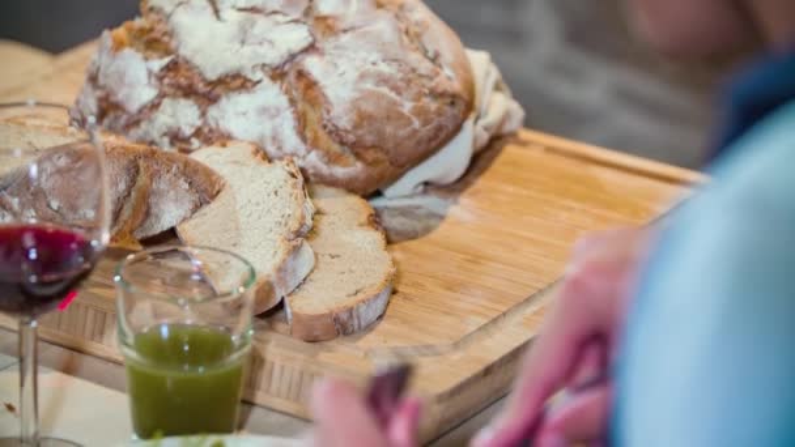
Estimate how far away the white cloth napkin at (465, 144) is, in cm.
126.0
